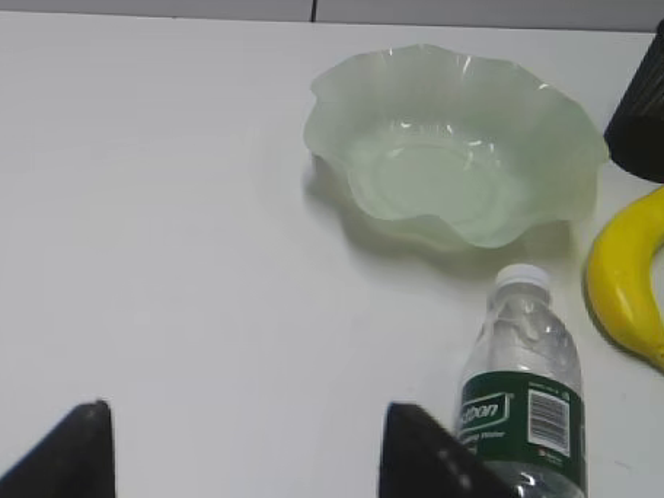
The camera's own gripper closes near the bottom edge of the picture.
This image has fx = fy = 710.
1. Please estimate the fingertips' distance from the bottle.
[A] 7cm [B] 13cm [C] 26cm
[C] 26cm
